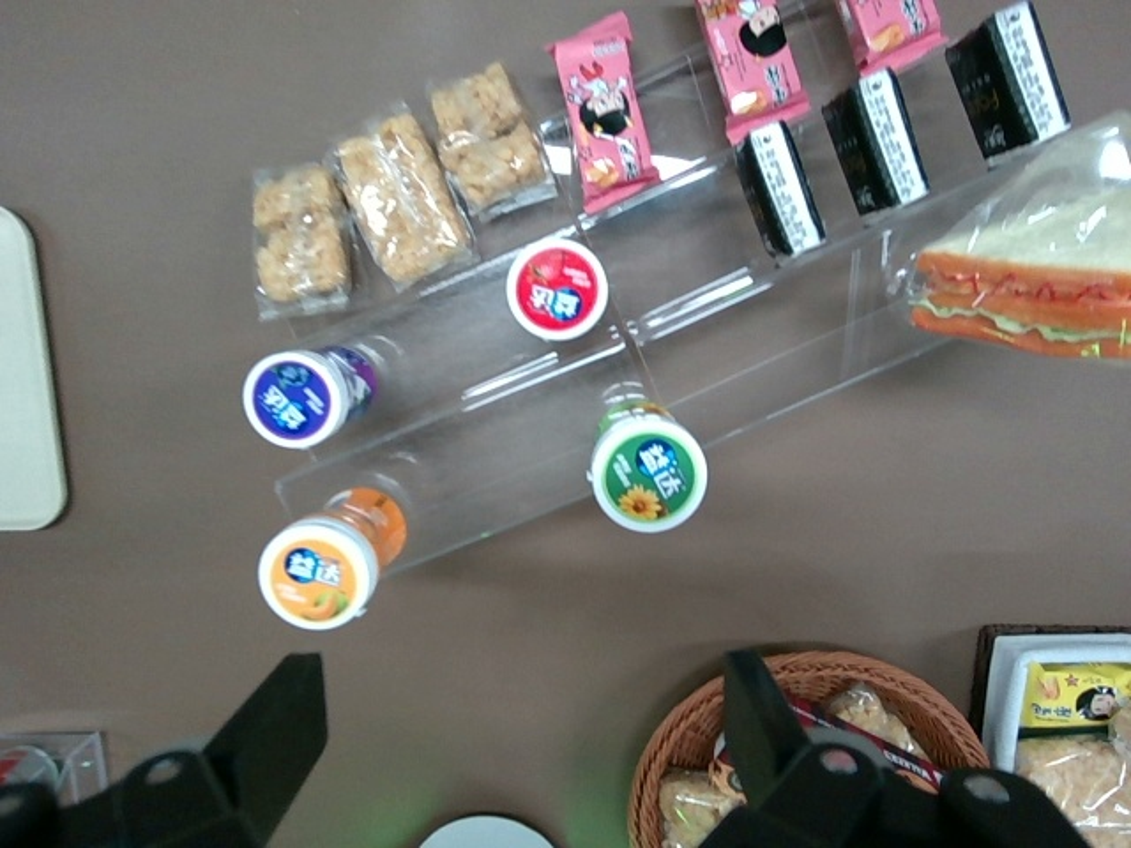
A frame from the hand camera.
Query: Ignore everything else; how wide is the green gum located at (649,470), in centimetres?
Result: About 5.9 cm.
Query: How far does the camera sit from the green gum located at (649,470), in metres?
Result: 0.322 m.
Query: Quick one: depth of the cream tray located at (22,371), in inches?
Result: The camera is 21.7 in from the cream tray located at (22,371).
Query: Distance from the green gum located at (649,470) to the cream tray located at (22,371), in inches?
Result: That's roughly 21.4 in.
